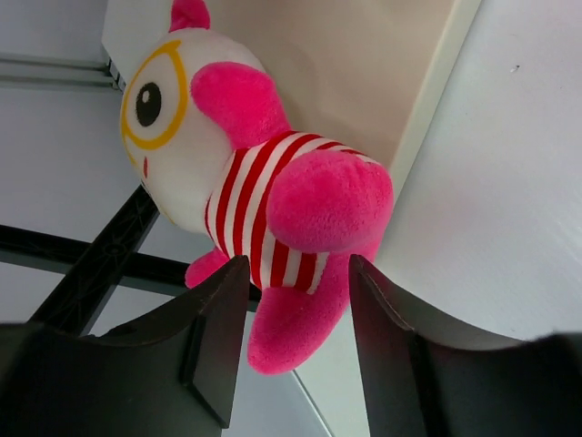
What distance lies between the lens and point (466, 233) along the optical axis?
18.8 cm

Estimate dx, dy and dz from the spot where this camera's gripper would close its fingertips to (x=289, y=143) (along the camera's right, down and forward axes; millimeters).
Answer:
(-4, -52, 7)

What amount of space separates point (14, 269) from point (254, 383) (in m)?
0.252

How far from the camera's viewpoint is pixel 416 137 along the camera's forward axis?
0.578 ft

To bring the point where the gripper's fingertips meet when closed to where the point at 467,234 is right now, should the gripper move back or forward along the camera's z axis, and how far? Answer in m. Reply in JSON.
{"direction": "forward", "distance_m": 0.038}

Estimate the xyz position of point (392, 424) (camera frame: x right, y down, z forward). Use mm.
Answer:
(22, 46, 79)

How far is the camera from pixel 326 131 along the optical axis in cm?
20.8

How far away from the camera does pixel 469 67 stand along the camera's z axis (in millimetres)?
171

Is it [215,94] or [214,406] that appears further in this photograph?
[215,94]

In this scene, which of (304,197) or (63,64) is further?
(63,64)

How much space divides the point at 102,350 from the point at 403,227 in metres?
0.191

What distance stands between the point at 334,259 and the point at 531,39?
0.422ft

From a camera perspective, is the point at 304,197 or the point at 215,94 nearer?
the point at 304,197

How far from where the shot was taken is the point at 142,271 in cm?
23.3

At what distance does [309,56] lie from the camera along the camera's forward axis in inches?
8.07

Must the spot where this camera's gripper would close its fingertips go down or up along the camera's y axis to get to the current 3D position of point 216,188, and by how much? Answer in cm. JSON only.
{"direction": "up", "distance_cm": 3.4}

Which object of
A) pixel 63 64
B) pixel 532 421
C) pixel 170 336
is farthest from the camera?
pixel 63 64

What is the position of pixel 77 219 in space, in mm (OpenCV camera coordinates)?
(-235, 1, 379)

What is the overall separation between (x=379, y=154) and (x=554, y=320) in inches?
4.56

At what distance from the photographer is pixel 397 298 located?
95 mm

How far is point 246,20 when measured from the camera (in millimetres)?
233

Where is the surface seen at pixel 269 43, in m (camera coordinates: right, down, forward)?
(-0.016, -0.111, 0.224)

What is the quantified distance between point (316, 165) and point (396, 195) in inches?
3.27

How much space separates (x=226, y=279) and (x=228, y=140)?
0.079 metres

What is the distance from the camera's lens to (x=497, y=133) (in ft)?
0.553

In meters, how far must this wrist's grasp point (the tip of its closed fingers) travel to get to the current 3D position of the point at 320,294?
0.016

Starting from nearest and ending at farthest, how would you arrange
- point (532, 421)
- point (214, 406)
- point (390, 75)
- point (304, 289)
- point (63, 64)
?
1. point (532, 421)
2. point (214, 406)
3. point (304, 289)
4. point (390, 75)
5. point (63, 64)
